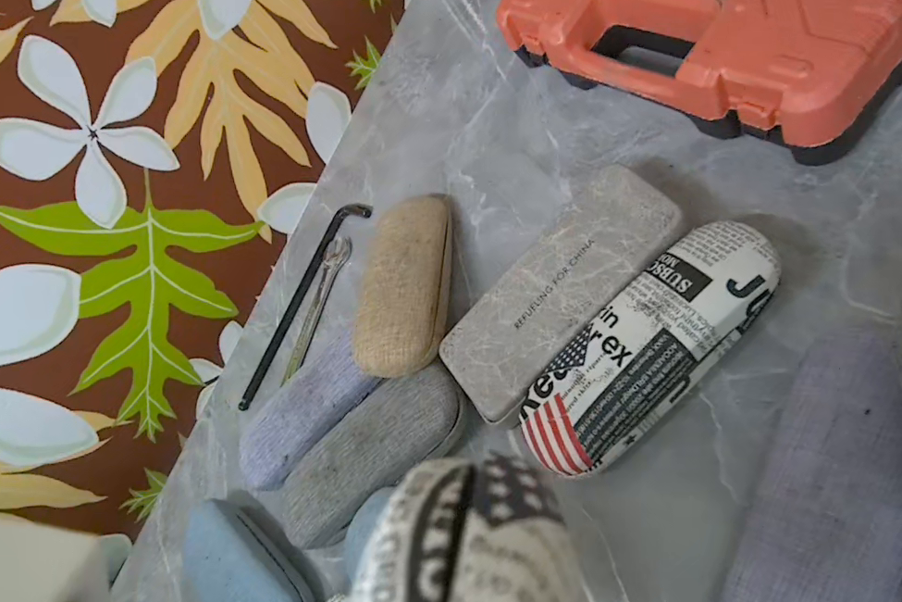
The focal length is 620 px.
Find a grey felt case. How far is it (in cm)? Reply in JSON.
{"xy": [615, 223], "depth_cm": 36.6}
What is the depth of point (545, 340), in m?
0.369
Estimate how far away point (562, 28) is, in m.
0.421
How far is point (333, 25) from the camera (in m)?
0.679
